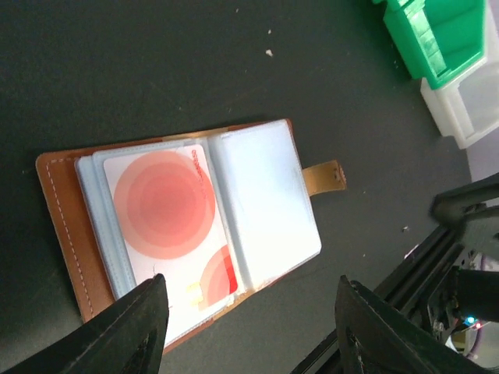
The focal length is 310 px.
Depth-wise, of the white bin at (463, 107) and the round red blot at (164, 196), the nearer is the round red blot.
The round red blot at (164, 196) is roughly 2.0 in across.
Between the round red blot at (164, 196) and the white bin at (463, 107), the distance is 16.9 in.
